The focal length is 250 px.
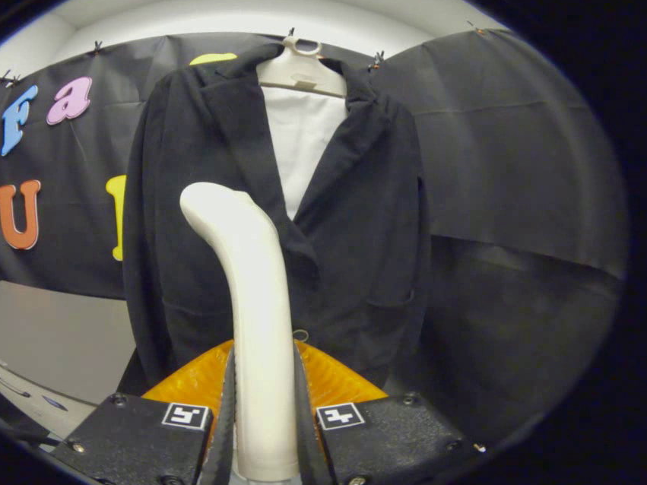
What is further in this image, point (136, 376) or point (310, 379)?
point (136, 376)

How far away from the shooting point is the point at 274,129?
0.870 ft

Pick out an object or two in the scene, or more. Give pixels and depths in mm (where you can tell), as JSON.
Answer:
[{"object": "black jacket", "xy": [377, 232], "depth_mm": 315}, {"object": "grey table", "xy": [42, 339]}, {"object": "pale hanger", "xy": [305, 69]}, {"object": "white garment", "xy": [305, 141], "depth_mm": 279}, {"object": "garment steamer", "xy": [252, 301]}, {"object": "white ceiling", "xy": [233, 1]}]

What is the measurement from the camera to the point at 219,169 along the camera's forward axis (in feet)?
0.78

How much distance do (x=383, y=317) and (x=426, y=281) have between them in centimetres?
10.7

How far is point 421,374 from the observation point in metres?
0.62

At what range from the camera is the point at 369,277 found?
317mm

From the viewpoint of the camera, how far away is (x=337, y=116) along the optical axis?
0.29 m

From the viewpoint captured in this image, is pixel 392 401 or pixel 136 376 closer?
pixel 392 401

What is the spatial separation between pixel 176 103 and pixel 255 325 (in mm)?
302

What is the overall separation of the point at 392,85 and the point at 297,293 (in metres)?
0.86

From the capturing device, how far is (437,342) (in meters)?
0.61

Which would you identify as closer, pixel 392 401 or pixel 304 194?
pixel 392 401

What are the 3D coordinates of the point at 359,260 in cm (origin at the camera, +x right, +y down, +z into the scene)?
(4.6, 2.6, 30.9)

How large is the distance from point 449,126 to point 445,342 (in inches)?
26.54

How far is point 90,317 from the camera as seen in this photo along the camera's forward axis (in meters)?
0.29

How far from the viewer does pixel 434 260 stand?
644mm

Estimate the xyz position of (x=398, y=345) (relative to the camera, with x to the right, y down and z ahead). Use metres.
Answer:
(0.138, 0.199, 0.375)
